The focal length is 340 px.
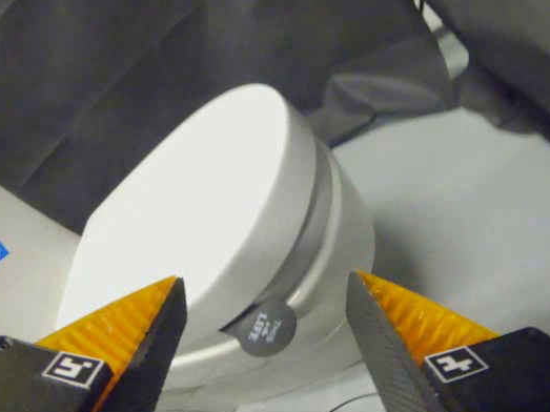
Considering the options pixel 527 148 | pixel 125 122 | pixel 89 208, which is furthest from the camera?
pixel 89 208

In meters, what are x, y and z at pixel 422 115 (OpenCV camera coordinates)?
(0.424, -0.281, 0.870)

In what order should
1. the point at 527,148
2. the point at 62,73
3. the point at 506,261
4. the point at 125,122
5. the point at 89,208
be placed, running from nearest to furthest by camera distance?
the point at 506,261 → the point at 527,148 → the point at 62,73 → the point at 125,122 → the point at 89,208

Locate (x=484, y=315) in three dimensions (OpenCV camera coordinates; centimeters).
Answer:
(32.4, 21.7, 43.3)

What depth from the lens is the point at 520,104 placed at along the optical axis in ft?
1.862

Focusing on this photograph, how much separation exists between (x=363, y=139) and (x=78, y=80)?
86.2 centimetres

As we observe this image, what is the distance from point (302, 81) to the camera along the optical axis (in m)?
0.936

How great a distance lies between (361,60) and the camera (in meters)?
0.864

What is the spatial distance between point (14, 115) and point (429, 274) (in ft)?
3.786

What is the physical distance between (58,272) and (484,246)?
0.745 meters

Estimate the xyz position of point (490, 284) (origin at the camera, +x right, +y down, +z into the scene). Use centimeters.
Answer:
(34.8, 16.6, 46.1)

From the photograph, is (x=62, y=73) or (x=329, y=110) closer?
(x=62, y=73)

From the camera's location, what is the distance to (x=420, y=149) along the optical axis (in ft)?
2.581

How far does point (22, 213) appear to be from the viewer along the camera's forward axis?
506mm

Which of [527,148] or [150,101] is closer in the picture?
[527,148]

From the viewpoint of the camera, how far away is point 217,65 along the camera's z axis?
2.852 ft

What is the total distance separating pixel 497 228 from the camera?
1.686ft

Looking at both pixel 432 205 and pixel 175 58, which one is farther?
pixel 175 58

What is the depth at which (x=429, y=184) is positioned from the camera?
69.5 centimetres

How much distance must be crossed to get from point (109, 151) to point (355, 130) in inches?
30.73

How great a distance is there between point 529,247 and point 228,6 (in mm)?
937

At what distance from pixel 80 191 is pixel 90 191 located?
0.040 metres

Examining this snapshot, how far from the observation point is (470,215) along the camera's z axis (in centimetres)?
57.2
